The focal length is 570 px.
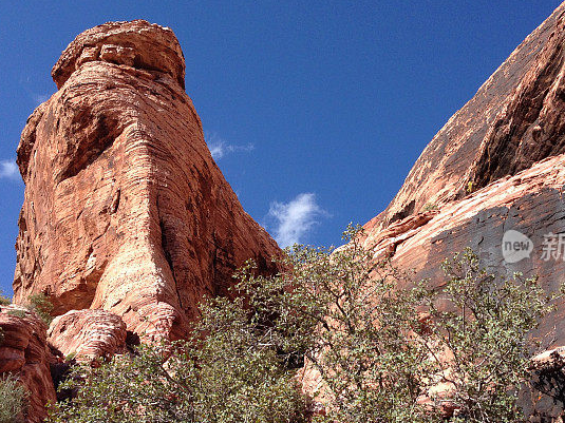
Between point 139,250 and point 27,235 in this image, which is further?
point 27,235

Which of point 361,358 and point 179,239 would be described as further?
point 179,239

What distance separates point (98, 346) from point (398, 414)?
14540mm

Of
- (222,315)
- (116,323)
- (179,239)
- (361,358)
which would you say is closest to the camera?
(361,358)

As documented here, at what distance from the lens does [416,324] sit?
12.1 metres

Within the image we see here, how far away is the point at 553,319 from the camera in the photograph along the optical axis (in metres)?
11.8

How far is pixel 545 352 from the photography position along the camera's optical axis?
11084mm

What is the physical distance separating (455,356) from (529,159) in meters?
11.2

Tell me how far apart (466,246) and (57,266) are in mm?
21481

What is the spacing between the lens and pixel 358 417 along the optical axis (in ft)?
30.4

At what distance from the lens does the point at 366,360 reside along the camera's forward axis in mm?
10981

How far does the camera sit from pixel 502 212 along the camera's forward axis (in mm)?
15108

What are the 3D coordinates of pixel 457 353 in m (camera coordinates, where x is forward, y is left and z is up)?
(10.08, -3.17, -2.58)

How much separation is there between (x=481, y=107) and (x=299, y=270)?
71.5ft

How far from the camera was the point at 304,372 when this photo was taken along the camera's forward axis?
52.6ft

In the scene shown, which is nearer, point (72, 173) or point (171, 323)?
point (171, 323)

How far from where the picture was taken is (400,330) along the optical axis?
11.8m

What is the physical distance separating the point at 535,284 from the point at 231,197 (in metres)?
26.4

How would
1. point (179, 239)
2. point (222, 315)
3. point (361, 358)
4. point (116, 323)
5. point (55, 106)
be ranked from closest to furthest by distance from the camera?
point (361, 358)
point (222, 315)
point (116, 323)
point (179, 239)
point (55, 106)

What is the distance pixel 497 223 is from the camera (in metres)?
15.0

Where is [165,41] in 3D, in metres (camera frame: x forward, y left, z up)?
(35.42, 6.97, 10.12)

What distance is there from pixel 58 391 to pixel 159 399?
8993mm

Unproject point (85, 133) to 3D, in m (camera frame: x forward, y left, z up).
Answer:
(30.90, 10.29, 4.04)
